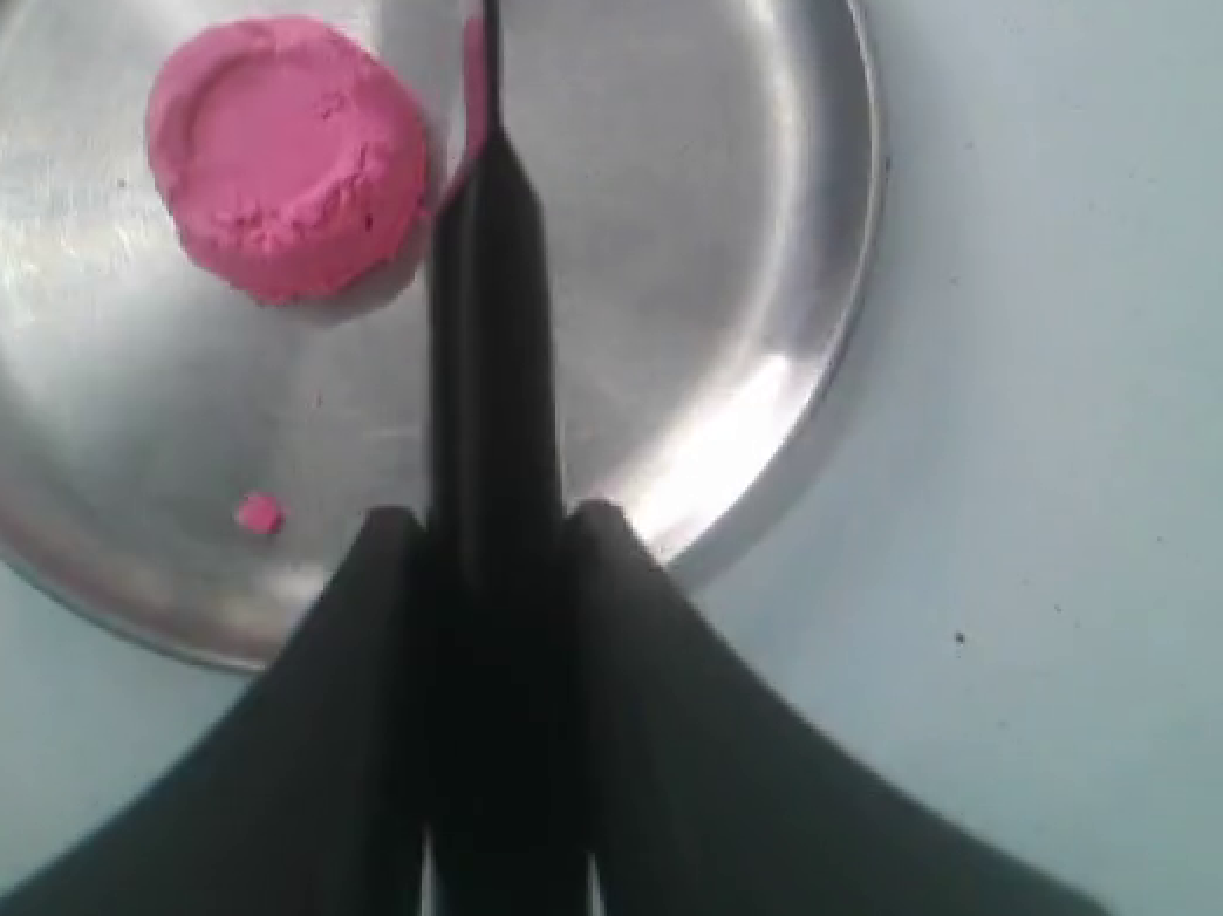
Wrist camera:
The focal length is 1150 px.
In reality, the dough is seven centimetres wide.
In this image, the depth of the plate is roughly twenty-nine centimetres.
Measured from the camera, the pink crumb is twenty-nine centimetres away.
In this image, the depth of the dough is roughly twenty-eight centimetres.
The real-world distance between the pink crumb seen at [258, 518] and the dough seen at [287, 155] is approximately nine centimetres.
